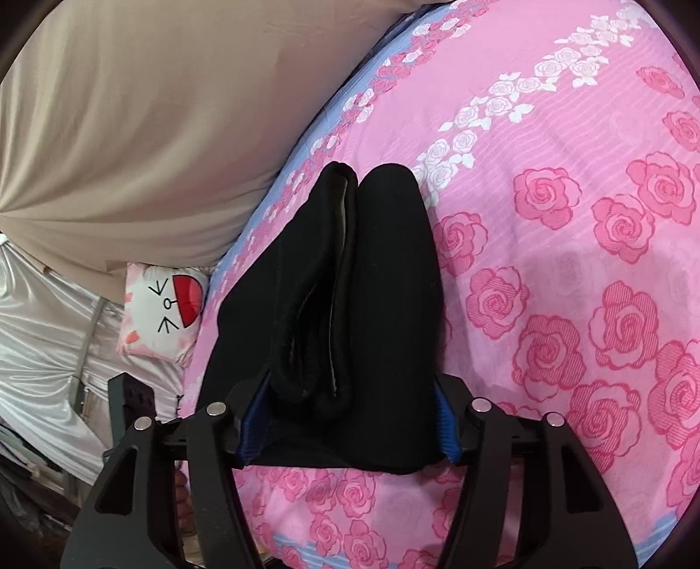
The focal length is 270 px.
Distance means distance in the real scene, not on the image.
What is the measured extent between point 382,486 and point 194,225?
75.4 centimetres

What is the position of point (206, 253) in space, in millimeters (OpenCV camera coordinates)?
(-461, -102, 785)

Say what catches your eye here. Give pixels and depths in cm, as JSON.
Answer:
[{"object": "cartoon-face pillow", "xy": [162, 315], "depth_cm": 76.7}, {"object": "pants", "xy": [350, 315], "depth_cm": 11.8}]

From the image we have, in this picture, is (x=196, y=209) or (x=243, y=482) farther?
(x=196, y=209)

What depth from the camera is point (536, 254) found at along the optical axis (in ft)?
0.306

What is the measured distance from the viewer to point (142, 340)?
740 millimetres

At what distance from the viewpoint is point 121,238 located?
2.002ft

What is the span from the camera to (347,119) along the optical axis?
14.58 inches

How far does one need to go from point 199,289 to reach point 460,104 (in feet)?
3.133

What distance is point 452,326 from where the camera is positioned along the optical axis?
4.77 inches

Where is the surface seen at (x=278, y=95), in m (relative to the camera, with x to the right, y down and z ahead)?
(-0.127, -0.343, 0.388)

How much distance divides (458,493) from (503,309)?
80 mm

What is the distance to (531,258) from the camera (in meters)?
0.095

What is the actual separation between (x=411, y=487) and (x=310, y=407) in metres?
0.060

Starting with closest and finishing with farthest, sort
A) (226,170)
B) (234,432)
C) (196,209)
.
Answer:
(234,432), (226,170), (196,209)

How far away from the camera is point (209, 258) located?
0.818 m

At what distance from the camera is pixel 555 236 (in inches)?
3.41

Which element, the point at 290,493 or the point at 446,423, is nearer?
the point at 446,423
